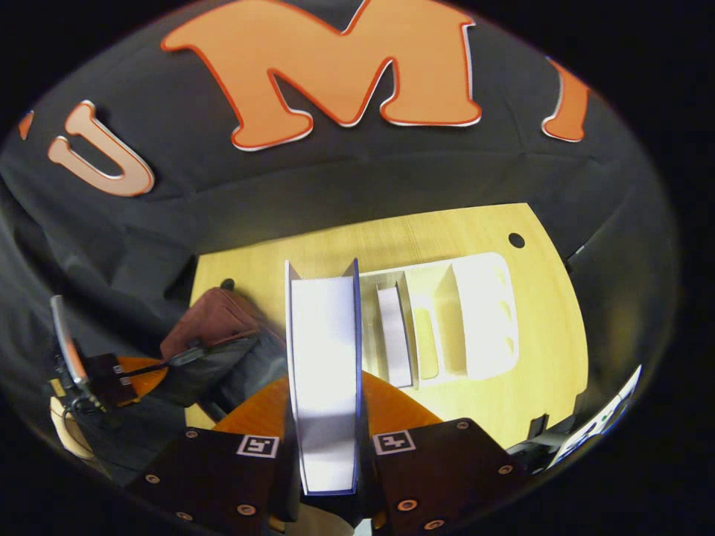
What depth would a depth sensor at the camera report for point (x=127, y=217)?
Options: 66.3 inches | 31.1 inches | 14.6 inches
14.6 inches
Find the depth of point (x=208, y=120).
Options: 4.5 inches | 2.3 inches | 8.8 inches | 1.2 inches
8.8 inches
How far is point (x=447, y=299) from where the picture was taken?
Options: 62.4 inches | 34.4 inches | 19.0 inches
19.0 inches
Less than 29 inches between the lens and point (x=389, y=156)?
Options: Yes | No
Yes
